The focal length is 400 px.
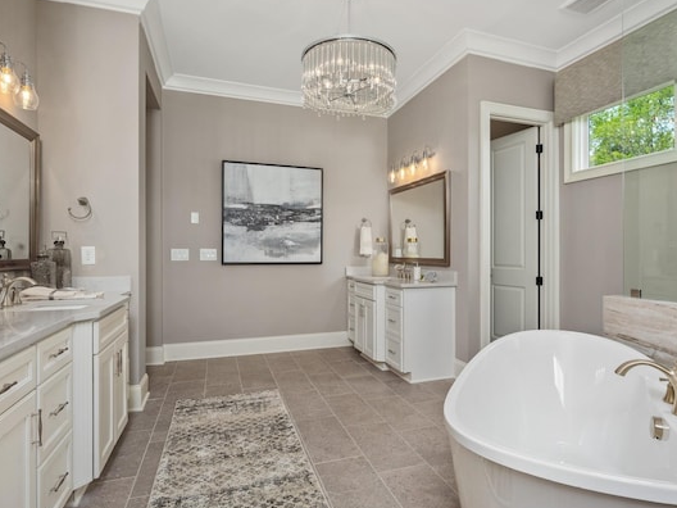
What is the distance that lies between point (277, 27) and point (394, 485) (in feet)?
11.1

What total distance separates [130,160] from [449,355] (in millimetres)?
3021

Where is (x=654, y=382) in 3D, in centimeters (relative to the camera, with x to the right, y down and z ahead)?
(140, 57, 167)

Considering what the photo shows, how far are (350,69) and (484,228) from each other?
68.3 inches

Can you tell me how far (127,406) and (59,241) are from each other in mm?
1156

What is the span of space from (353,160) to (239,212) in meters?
1.50

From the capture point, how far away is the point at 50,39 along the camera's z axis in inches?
109

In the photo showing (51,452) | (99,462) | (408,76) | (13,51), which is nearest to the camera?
(51,452)

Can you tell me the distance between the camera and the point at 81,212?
279cm

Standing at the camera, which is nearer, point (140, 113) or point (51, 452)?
point (51, 452)

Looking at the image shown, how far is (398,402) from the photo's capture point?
9.92 feet

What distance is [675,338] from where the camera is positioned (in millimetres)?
2012

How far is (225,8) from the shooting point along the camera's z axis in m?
3.07

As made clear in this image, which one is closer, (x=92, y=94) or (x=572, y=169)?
(x=92, y=94)

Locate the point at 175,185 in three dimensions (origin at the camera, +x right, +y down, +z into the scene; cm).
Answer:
(-170, -72, 426)

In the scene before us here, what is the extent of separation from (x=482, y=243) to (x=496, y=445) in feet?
8.26

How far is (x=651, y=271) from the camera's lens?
2315 millimetres

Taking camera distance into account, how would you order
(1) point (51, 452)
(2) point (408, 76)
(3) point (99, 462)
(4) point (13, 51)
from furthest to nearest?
(2) point (408, 76), (4) point (13, 51), (3) point (99, 462), (1) point (51, 452)

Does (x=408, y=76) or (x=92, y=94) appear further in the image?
(x=408, y=76)

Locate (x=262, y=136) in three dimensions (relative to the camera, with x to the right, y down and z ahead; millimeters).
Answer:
(-847, -1320, 4536)

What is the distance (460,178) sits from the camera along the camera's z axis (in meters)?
3.52

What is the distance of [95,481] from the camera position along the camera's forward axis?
204cm

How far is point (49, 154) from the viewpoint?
2.74 m
